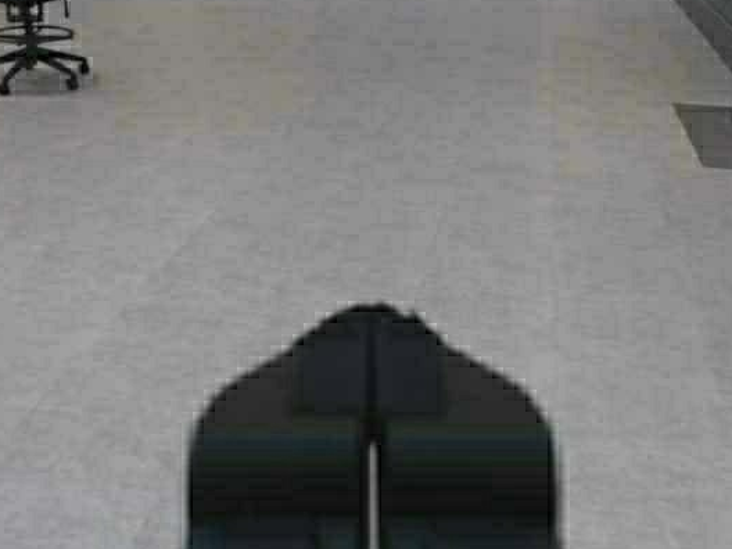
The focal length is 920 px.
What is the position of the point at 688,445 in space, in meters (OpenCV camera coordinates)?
(0.747, 0.397, 2.102)

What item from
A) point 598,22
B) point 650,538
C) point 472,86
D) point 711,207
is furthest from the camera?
point 598,22

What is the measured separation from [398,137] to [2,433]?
2531 mm

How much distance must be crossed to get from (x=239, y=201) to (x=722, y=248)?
175.8cm

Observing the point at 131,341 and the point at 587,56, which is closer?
the point at 131,341

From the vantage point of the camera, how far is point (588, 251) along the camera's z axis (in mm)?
3098

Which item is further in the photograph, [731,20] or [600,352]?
[731,20]

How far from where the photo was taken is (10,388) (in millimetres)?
2310

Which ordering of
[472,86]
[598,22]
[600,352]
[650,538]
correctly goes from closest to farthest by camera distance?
[650,538], [600,352], [472,86], [598,22]

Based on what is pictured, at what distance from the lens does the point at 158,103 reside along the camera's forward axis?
15.502 ft

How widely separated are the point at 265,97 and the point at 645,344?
9.519 feet

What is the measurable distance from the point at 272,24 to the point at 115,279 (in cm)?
419.7

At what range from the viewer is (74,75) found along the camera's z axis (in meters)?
4.975

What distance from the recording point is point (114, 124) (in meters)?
4.395

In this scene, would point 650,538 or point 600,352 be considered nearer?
point 650,538

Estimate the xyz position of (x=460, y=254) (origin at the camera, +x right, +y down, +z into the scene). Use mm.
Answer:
(317, -67, 3065)

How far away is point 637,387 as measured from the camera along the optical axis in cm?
232.7

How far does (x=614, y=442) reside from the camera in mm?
2111

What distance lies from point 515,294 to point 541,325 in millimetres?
205

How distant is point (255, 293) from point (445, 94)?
8.164 ft

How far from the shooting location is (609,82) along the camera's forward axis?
524.7cm

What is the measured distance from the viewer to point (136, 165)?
3847 mm

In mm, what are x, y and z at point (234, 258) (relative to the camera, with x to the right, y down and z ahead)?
(-432, -53, 3031)
